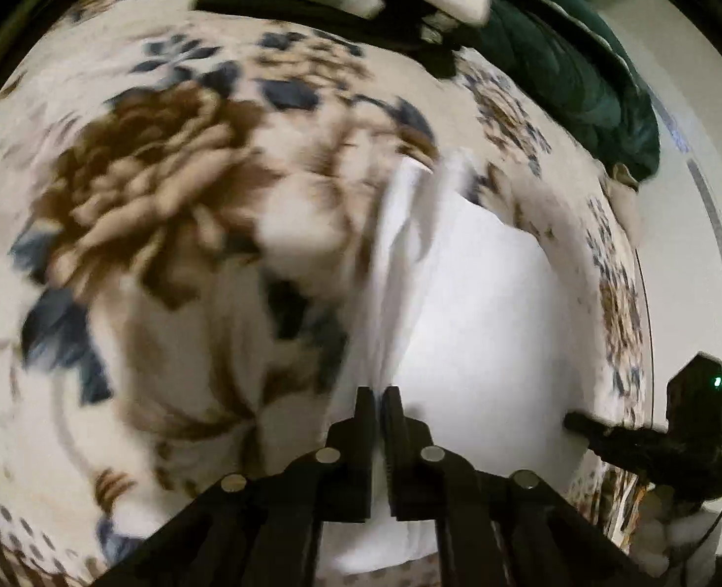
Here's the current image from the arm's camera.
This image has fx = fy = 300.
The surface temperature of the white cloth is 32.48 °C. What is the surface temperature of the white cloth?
32.48 °C

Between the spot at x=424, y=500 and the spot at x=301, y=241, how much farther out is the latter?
95 millimetres

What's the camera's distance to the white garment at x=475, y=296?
181 millimetres

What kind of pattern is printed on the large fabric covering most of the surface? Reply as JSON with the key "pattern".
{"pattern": "floral"}

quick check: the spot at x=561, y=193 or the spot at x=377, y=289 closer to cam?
the spot at x=377, y=289

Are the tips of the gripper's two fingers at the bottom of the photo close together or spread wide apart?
The fingertips are close together.

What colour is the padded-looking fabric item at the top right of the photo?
It is dark green.

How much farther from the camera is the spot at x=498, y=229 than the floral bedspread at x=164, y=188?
73 millimetres

